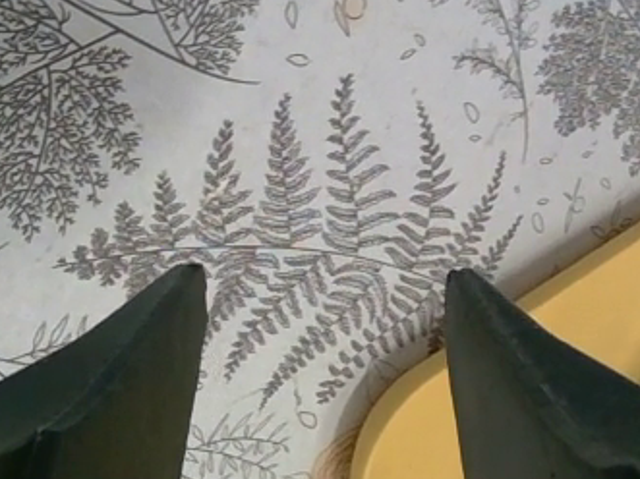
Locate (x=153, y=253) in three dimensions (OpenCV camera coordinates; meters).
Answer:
(-0.042, 0.003, 0.213)

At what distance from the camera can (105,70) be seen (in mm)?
187

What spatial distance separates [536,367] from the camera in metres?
0.097

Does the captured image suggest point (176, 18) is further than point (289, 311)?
No

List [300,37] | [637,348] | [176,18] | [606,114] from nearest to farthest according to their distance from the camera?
[176,18]
[300,37]
[606,114]
[637,348]

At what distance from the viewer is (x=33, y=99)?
0.595ft

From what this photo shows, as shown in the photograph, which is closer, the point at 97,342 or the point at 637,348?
the point at 97,342

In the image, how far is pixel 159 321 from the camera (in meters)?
0.114

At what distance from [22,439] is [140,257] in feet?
0.453

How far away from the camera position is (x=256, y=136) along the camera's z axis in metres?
0.216

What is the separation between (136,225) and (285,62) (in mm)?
56

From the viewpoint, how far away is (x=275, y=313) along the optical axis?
0.243m

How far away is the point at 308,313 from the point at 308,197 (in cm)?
3.8

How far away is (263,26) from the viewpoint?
0.205m

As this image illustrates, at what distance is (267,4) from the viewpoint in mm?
203

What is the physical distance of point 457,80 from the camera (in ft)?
0.811

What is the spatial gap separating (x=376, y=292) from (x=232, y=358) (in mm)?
51

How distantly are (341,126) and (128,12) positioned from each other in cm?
6.9

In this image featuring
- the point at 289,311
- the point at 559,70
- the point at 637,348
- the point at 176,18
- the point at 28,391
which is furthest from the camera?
the point at 637,348

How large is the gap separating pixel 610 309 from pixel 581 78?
4.13 inches

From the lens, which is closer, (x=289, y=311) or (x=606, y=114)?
(x=289, y=311)

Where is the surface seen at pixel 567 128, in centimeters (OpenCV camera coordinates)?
(8.6, -3.9, 28.5)

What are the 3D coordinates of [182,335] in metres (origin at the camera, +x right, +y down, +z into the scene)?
(-0.021, 0.014, 0.128)
